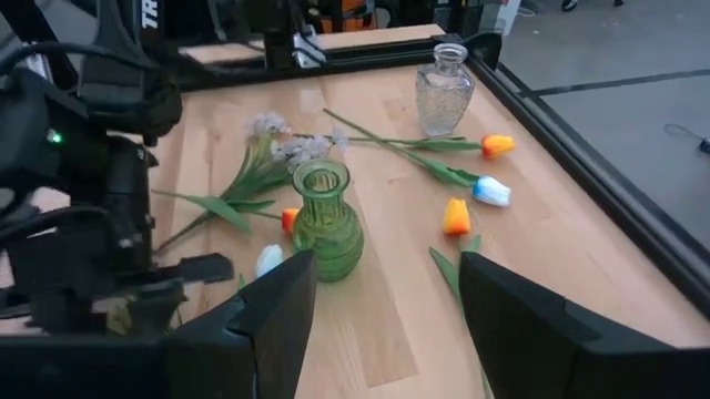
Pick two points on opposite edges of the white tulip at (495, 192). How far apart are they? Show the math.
Real size ≈ 4.7 cm
Endpoints: (472, 185), (509, 197)
Size in pixels = √((509 - 472)² + (197 - 185)²) = 39 px
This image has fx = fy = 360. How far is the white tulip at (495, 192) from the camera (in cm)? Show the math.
Depth = focal length × real size / size in pixels = 360 × 4.7 / 39 = 43.4 cm
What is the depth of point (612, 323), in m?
0.063
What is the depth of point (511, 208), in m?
0.455
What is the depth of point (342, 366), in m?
0.326
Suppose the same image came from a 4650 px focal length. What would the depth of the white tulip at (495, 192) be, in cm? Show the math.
Depth = focal length × real size / size in pixels = 4650 × 4.7 / 39 = 560.4 cm
